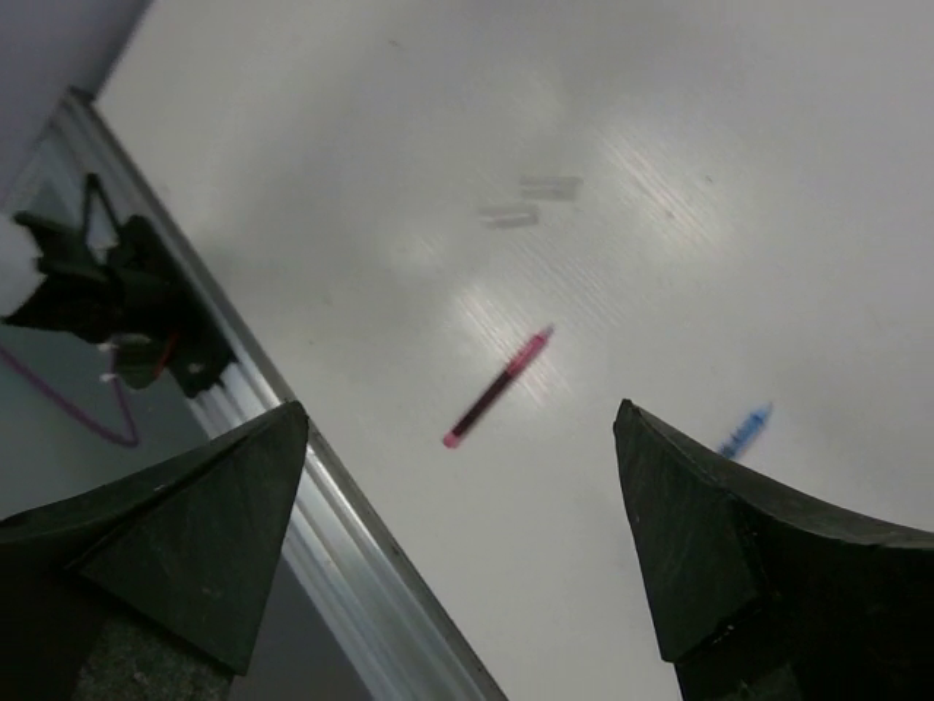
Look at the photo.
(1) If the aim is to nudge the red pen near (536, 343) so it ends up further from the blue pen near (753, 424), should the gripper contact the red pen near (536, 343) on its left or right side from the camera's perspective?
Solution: Right.
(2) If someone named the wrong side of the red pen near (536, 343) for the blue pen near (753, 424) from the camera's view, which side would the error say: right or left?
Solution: Left.
